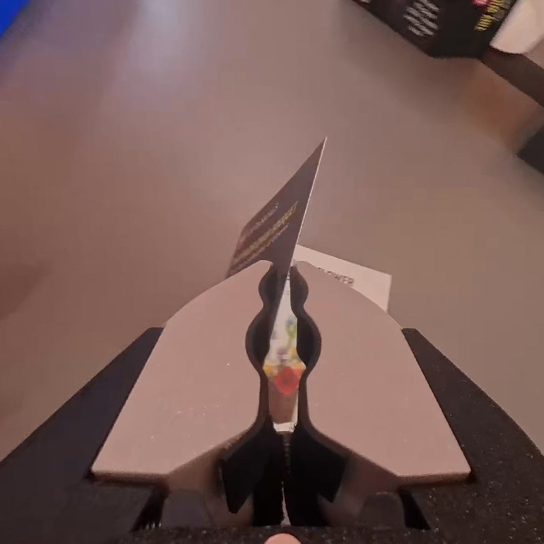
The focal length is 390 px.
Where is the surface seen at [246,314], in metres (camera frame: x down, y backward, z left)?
(0.012, -0.100, 0.006)

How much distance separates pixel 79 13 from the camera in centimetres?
32.5

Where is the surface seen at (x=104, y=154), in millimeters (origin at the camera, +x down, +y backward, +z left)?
(-77, -271, 111)

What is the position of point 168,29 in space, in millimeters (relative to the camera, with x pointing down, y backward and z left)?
(-193, -329, 81)

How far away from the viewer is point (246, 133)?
0.293m

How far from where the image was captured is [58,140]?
0.271 meters

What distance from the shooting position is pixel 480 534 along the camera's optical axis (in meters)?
0.053

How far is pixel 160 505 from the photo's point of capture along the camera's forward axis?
6.0 cm

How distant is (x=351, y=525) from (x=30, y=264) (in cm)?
23.7

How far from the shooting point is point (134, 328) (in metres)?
0.222

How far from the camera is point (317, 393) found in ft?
0.254

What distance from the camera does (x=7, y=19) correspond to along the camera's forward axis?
0.303m

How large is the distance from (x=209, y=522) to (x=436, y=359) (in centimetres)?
5.7

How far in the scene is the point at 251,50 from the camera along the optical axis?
33.1 cm
